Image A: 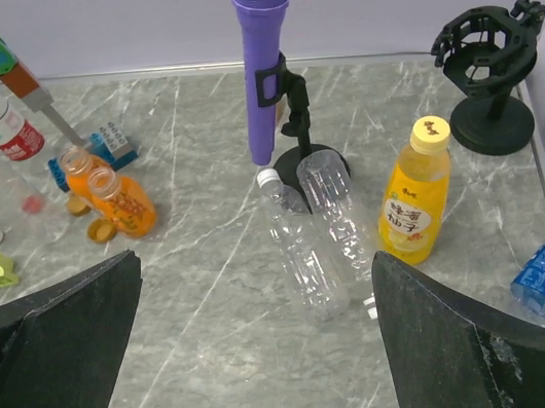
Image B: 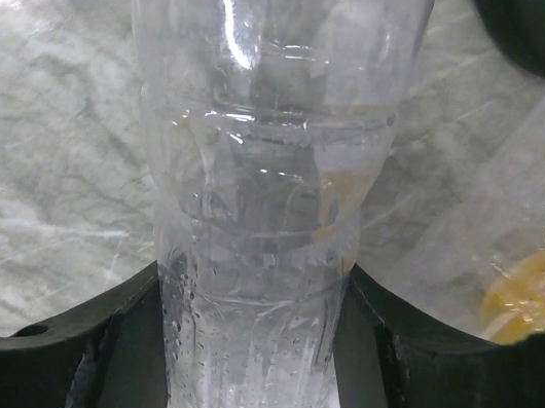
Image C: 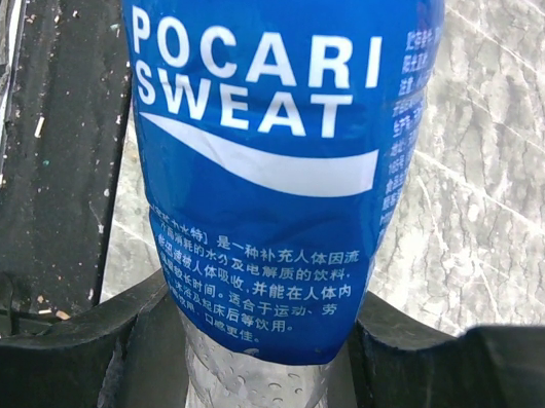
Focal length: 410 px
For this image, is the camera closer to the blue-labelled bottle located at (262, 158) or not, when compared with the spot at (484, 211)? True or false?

true

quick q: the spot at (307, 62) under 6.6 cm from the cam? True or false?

true

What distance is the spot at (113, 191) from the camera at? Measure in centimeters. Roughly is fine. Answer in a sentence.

The photo places the spot at (113, 191) at a depth of 23 cm.

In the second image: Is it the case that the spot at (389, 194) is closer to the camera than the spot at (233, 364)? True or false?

false

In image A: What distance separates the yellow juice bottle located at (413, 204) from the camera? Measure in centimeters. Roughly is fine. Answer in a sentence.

The yellow juice bottle located at (413, 204) has a depth from the camera of 39 cm.

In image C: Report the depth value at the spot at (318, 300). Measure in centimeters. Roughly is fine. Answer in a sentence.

The estimated depth of the spot at (318, 300) from the camera is 7 cm.

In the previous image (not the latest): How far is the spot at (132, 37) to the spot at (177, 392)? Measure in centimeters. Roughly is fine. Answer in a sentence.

The real-world distance between the spot at (132, 37) and the spot at (177, 392) is approximately 11 cm.

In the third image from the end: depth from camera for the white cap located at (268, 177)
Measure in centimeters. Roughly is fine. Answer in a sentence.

The distance from the camera to the white cap located at (268, 177) is 55 cm.

